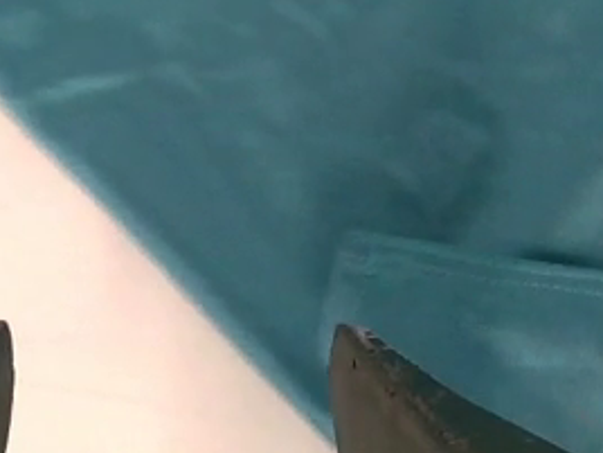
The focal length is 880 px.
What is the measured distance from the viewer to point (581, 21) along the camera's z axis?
0.249m

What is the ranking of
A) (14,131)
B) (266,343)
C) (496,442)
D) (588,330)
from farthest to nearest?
(14,131) > (266,343) > (588,330) > (496,442)

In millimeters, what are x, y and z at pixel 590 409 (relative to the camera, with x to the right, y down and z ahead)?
(73, 47, 237)

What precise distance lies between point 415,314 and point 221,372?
0.077m

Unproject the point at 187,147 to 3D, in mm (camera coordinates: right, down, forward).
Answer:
(-37, -25, 284)

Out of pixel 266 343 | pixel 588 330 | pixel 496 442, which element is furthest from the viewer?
pixel 266 343

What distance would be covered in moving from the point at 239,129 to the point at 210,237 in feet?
0.116

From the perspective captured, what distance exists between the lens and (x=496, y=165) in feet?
0.838

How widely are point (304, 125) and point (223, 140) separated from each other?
27mm

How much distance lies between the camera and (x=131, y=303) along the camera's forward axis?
0.966 feet

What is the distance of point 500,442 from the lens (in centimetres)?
9.6

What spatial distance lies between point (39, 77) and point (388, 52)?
0.120 meters

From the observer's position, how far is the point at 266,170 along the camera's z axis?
27.7 centimetres

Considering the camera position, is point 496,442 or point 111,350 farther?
point 111,350

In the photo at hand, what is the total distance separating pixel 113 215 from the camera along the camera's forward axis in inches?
11.43

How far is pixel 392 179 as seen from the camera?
0.868 feet

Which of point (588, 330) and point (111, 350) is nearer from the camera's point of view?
point (588, 330)

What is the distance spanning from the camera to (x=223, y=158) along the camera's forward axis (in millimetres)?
281

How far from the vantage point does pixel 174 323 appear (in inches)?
11.36

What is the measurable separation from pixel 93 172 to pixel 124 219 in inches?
0.79

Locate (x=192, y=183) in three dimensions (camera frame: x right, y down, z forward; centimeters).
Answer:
(-3.6, -1.4, 28.3)

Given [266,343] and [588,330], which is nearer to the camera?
[588,330]

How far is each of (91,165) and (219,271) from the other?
0.059m
